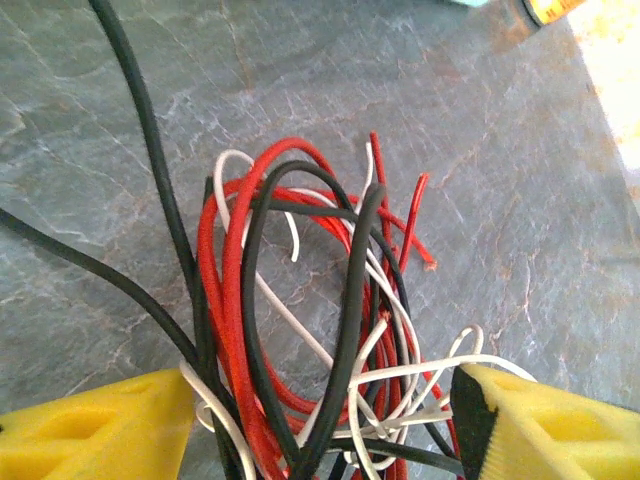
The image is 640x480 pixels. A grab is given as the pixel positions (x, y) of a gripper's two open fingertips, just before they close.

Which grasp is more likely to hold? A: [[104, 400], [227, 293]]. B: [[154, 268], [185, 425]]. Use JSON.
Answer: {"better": "A", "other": "slips"}

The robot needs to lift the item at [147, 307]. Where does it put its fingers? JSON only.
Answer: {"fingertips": [[95, 397], [225, 285]]}

